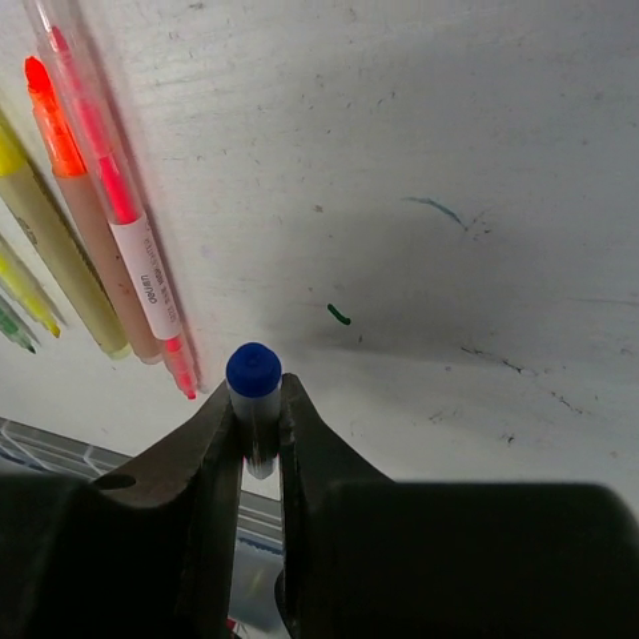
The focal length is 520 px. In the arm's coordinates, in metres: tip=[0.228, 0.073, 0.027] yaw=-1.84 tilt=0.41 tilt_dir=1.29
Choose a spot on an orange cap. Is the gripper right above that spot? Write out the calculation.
Orange cap: pixel (61, 147)
Where the gripper would land: (287, 341)
Error right in the image ~ -0.054 m
Error up in the image ~ 0.059 m
Image right, in the arm's axes = (cos(yaw), sin(yaw)) = (cos(-1.84), sin(-1.84)) = (-0.266, -0.964)
Image up, in the arm's axes = (-sin(yaw), cos(yaw)) = (0.964, -0.266)
Move = error right * image right + error up * image up = -0.054 * (-0.266, -0.964) + 0.059 * (0.964, -0.266) = (0.071, 0.036) m
Goal = tip + move = (0.228, 0.073) + (0.071, 0.036) = (0.299, 0.109) m
Distance to move = sqrt(0.071**2 + 0.036**2) = 0.080 m
Lined up (within 0.02 m)? 0.080 >= 0.02, so no
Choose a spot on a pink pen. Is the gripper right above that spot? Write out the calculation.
Pink pen: pixel (61, 45)
Where the gripper would land: (287, 341)
Error right in the image ~ -0.048 m
Error up in the image ~ 0.081 m
Image right, in the arm's axes = (cos(yaw), sin(yaw)) = (cos(-1.84), sin(-1.84)) = (-0.266, -0.964)
Image up, in the arm's axes = (-sin(yaw), cos(yaw)) = (0.964, -0.266)
Move = error right * image right + error up * image up = -0.048 * (-0.266, -0.964) + 0.081 * (0.964, -0.266) = (0.091, 0.025) m
Goal = tip + move = (0.228, 0.073) + (0.091, 0.025) = (0.319, 0.098) m
Distance to move = sqrt(0.091**2 + 0.025**2) = 0.094 m
Lined up (within 0.02 m)? 0.094 >= 0.02, so no
